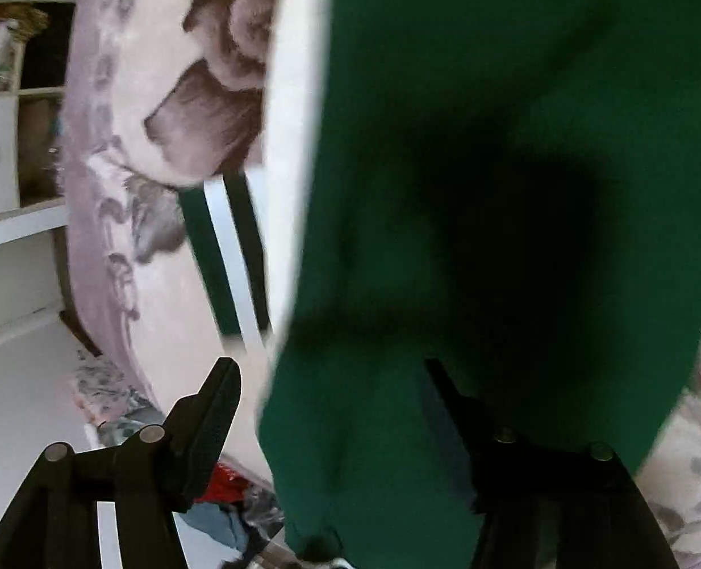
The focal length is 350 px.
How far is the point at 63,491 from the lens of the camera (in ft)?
0.161

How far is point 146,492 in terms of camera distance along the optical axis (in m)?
0.055

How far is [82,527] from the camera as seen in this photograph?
0.153ft

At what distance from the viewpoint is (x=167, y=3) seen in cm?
29.9

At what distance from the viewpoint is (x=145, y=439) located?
72 millimetres

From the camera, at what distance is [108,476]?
0.059 metres

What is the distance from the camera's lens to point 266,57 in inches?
10.13
